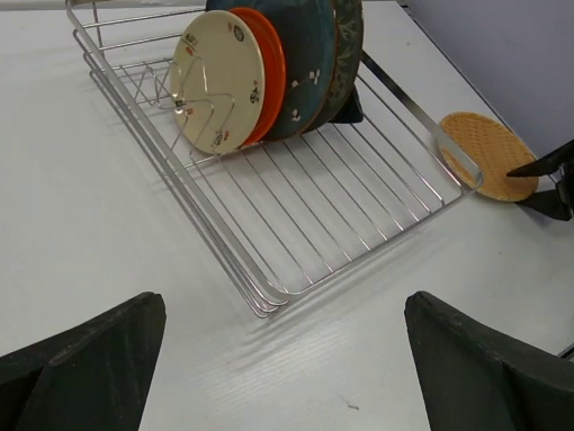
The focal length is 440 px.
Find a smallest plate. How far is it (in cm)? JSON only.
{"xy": [217, 69], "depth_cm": 48.4}
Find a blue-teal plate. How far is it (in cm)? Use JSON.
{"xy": [295, 1], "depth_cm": 44.2}
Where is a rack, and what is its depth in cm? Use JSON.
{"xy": [290, 213], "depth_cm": 52.7}
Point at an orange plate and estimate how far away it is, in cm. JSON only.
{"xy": [268, 38], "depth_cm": 45.6}
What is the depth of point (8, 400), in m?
0.070
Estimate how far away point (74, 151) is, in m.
0.482
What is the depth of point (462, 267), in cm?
56.7
